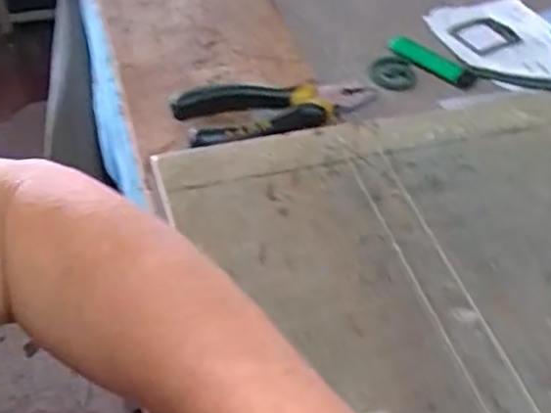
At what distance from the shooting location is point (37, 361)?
1.23 m

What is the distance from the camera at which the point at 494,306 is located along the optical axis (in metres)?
0.36

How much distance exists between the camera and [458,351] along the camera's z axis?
0.34 m

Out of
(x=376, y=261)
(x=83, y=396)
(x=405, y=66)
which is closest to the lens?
(x=376, y=261)

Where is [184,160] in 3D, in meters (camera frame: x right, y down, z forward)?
(-0.059, -0.030, 0.422)

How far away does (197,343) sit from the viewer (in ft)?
0.81

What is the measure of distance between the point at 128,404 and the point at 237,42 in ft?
2.50

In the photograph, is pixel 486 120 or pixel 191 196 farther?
pixel 486 120

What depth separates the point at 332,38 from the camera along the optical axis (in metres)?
0.59

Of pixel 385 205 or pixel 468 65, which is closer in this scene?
pixel 385 205

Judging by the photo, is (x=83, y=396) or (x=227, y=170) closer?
(x=227, y=170)

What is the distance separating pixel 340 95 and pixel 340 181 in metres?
0.11

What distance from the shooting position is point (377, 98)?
0.51 metres

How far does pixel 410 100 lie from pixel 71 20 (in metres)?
0.35

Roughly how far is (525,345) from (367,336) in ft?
0.28

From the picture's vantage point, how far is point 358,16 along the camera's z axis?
1.983 ft

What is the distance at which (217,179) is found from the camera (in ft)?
1.37

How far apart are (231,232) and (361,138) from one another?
0.12 m

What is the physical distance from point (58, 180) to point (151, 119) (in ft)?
0.62

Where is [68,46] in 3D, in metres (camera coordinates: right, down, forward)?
(-0.212, -0.164, 0.666)

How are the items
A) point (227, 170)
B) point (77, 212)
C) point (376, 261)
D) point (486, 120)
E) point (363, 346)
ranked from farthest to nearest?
point (486, 120) > point (227, 170) > point (376, 261) > point (363, 346) > point (77, 212)

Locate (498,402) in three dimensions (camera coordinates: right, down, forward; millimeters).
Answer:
(109, 96, 318)

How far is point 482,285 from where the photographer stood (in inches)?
14.59
